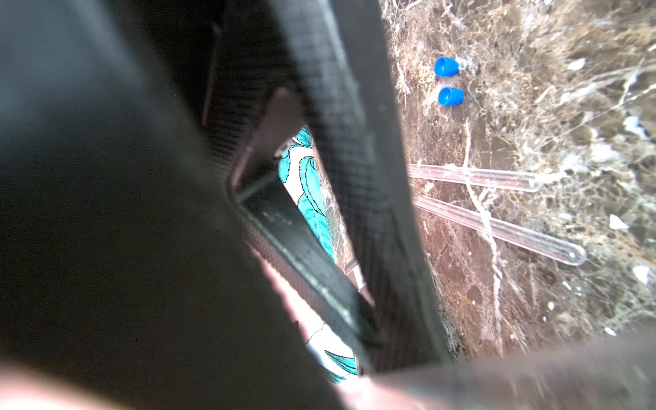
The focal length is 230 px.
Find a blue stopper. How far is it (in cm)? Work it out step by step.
Position in the image: (452, 96)
Edges: (438, 96), (463, 96)
Size in the image = 463 - 438 = 25 px
Actual size ≈ 2.3 cm
Depth = focal length · actual size / size in the image = 230 · 2.3 / 25 = 21.2 cm
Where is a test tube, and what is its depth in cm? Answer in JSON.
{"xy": [559, 249], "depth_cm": 16.7}
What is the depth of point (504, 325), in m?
0.206
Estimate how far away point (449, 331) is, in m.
0.262
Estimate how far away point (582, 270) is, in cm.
15.7
